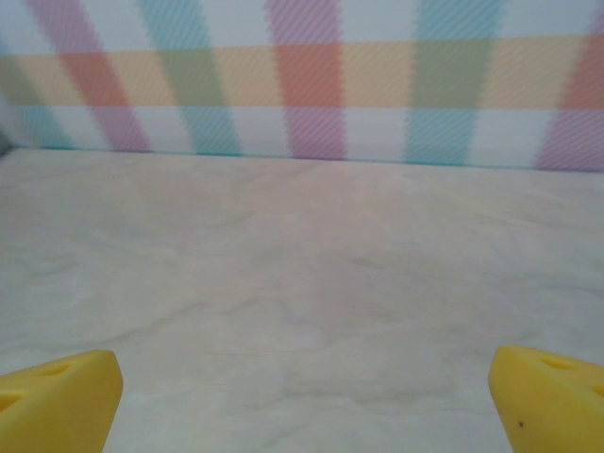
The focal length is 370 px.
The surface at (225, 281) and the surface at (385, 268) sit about 7.4 inches from each other.
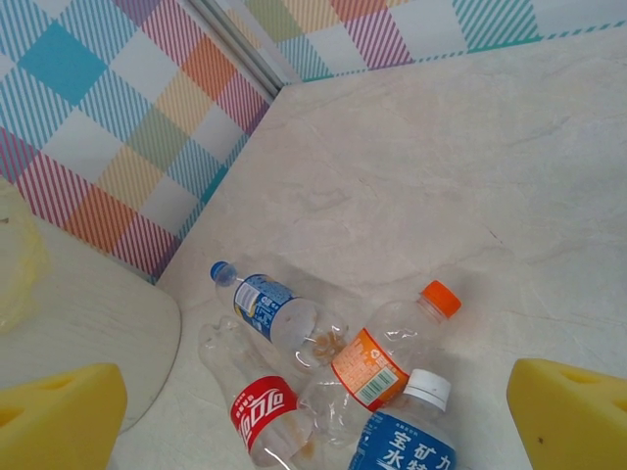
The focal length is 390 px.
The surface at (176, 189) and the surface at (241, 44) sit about 12.2 inches from each other.
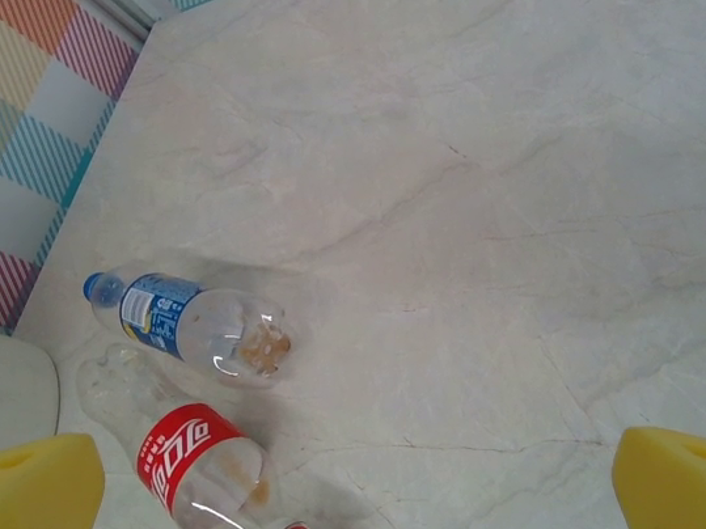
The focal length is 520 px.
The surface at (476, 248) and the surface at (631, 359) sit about 4.1 inches from each other.
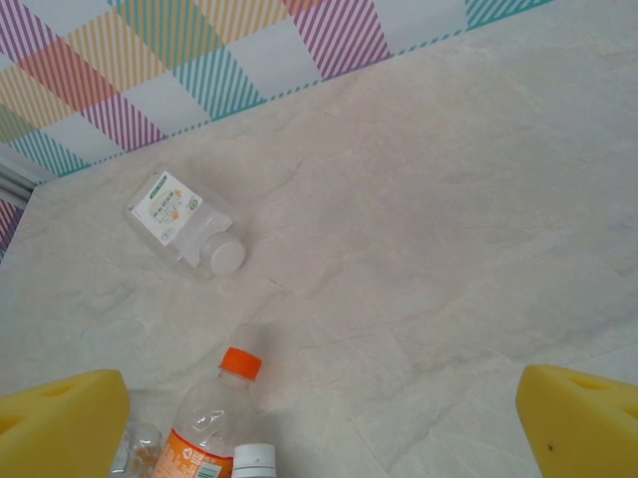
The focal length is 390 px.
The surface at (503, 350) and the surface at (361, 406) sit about 4.3 inches from each other.
